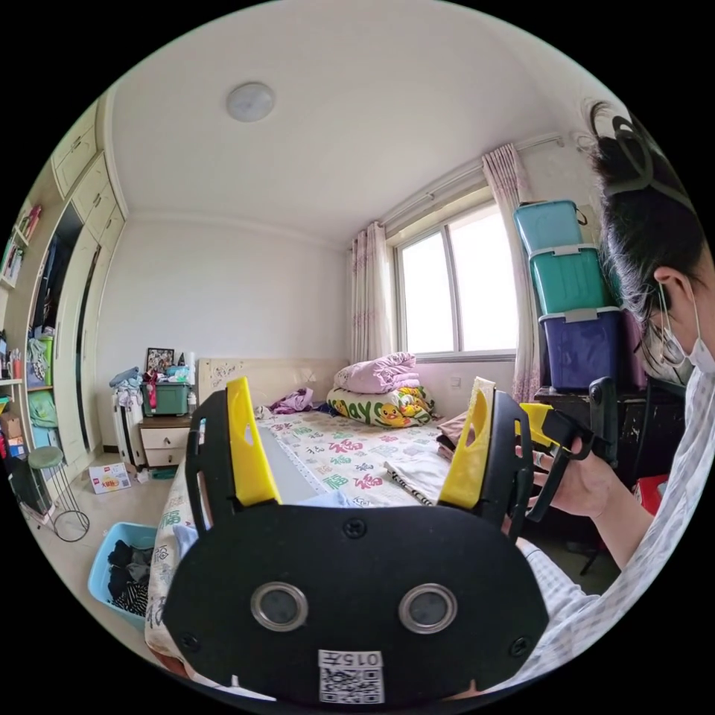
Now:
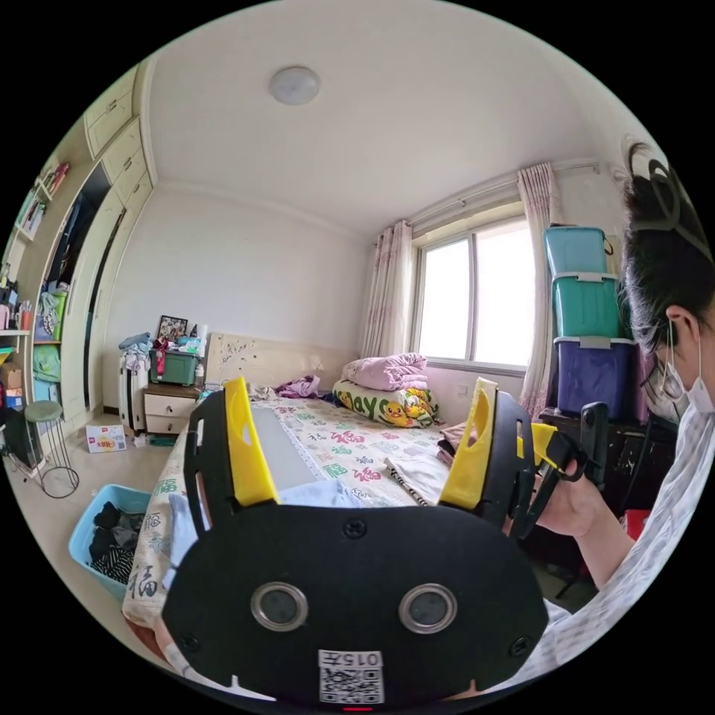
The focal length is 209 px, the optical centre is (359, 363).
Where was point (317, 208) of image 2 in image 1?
[288, 221]
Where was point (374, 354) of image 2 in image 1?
[363, 358]
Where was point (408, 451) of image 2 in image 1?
[408, 451]
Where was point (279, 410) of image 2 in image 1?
[275, 428]
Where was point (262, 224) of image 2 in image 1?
[236, 244]
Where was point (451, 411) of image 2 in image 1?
[447, 404]
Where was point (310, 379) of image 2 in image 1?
[304, 392]
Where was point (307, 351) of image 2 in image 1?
[297, 364]
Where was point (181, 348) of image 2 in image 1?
[170, 378]
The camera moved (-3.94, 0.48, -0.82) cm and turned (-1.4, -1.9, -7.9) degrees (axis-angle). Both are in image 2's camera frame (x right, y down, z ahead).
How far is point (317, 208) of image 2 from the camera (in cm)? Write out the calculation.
In image 1: (288, 221)
Lens distortion: too large to triangulate
Depth by eye ~ 246.5 cm
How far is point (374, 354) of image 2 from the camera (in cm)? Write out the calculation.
In image 1: (363, 358)
Lens distortion: small
Without the rotation = (363, 358) rotated by (1.4, 1.9, 7.9) degrees = (371, 354)
Shift in x = 371 - 374 = -3 px, too small to triangulate
Depth by eye ~ 274.3 cm
